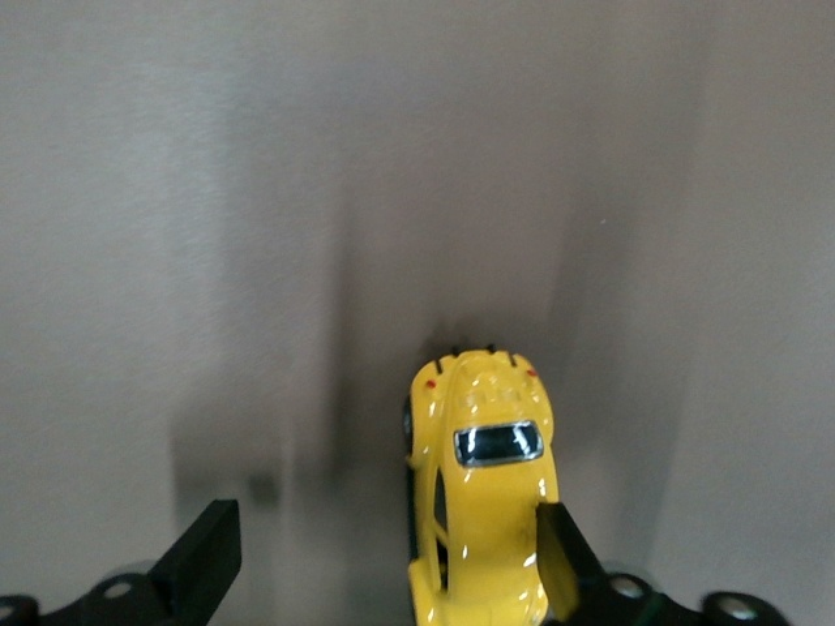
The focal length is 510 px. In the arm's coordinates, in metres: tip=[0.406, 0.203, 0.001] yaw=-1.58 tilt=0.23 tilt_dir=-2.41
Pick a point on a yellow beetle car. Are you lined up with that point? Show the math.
Yellow beetle car: at (476, 414)
Going straight down, the gripper lands at: (386, 490)
Offset right in the picture ≈ 0.026 m
Offset up in the picture ≈ 0.037 m
Picture right, in the arm's axes = (cos(yaw), sin(yaw)) = (cos(-1.58), sin(-1.58)) = (-0.009, -1.000)
Picture up, in the arm's axes = (-sin(yaw), cos(yaw)) = (1.000, -0.009)
Move = offset right · picture right + offset up · picture up = 0.026 · (-0.009, -1.000) + 0.037 · (1.000, -0.009) = (0.037, -0.026) m
Target = tip + move = (0.406, 0.203) + (0.037, -0.026) = (0.443, 0.177) m
Distance to move = √(0.037² + (-0.026)²) = 0.045 m
Lined up (within 0.02 m)? 0.045 ≥ 0.02, so no
